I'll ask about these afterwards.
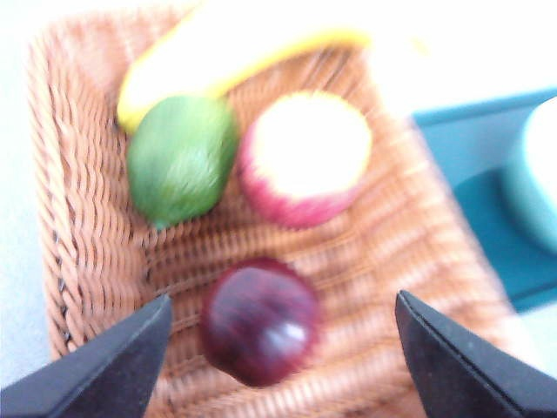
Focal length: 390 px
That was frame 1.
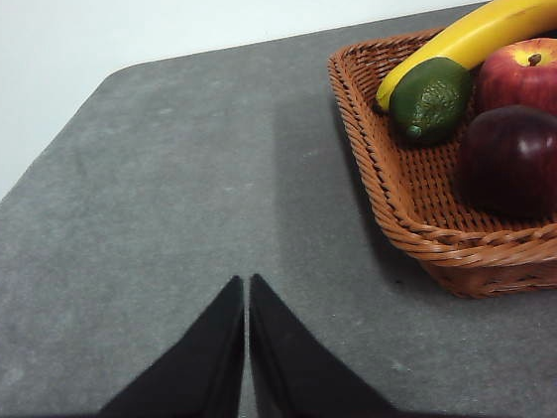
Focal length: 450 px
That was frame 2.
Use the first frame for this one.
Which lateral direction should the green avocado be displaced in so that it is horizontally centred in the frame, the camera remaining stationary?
right
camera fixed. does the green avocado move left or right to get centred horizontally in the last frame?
left
